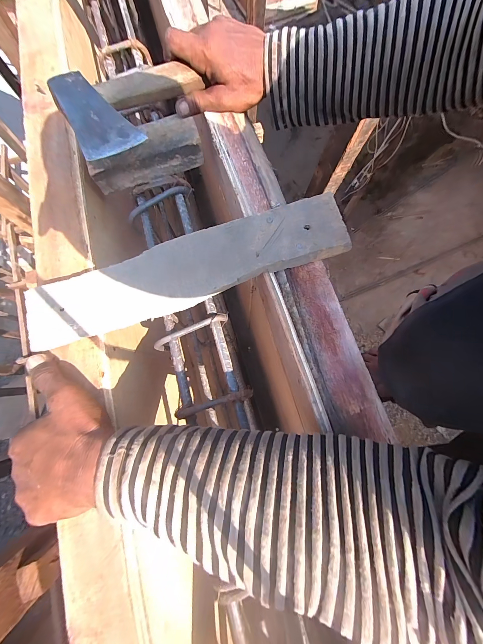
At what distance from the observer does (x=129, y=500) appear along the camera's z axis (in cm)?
18.5

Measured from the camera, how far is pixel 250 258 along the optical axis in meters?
0.264

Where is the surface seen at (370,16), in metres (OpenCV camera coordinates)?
(0.135, -0.321, 0.251)

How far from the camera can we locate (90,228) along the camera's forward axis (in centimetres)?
29.9

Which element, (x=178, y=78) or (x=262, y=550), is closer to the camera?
(x=262, y=550)

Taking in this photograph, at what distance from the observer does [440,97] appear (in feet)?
0.930

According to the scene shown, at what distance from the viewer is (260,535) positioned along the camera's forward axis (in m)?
0.163

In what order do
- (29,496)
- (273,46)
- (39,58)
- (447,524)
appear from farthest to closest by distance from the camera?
(39,58) > (273,46) > (29,496) > (447,524)

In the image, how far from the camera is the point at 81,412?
0.217 metres

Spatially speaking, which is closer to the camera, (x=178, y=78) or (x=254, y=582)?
(x=254, y=582)

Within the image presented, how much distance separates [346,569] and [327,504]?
3.0 cm

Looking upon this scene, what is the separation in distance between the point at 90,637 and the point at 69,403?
7.54 inches

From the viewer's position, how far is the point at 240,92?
0.961ft

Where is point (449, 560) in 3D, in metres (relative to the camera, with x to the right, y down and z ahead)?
(0.110, 0.125, 0.142)

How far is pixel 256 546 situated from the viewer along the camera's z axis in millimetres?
162

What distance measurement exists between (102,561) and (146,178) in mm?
420

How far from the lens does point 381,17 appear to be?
25.1 cm

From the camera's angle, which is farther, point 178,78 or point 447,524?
point 178,78

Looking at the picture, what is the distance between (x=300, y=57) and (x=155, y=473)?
1.453 feet

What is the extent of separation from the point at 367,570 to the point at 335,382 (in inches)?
5.20

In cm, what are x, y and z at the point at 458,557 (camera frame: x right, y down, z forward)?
(11.3, 12.2, 14.0)

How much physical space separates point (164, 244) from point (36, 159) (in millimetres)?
239

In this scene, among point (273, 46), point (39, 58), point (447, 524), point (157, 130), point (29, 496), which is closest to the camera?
point (447, 524)
